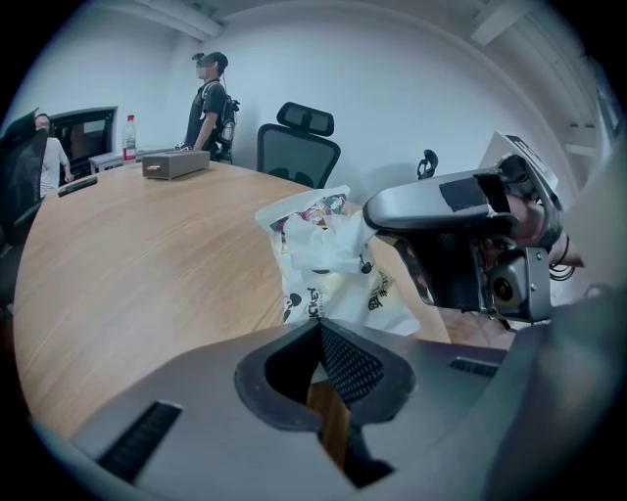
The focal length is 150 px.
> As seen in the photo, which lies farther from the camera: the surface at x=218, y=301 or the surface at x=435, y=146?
The surface at x=435, y=146
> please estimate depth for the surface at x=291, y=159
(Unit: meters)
0.833 metres
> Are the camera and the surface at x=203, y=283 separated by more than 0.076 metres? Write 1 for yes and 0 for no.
1
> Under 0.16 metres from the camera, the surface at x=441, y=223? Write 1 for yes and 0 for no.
1
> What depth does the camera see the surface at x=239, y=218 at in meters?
0.236 metres
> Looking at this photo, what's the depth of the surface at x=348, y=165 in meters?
1.186 metres
